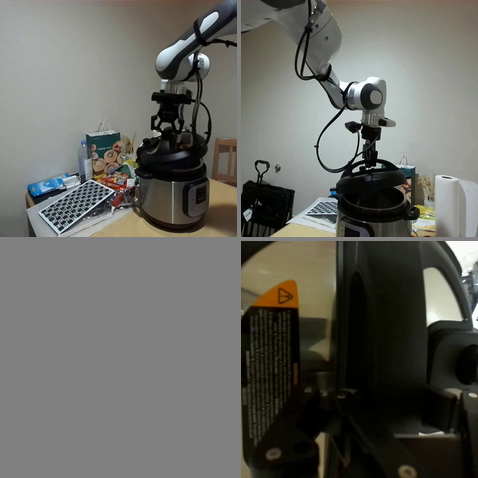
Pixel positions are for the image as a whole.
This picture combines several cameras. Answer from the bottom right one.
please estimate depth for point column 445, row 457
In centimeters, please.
About 8.5 centimeters.
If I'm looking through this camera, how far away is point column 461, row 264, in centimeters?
It's about 48.1 centimeters away.
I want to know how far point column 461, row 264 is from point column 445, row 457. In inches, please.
~19.0 inches
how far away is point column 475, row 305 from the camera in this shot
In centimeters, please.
Estimated at 47.2 centimeters.
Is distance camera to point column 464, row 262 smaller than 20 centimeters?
No.
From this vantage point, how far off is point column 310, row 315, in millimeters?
Point column 310, row 315 sits about 152 millimeters away.
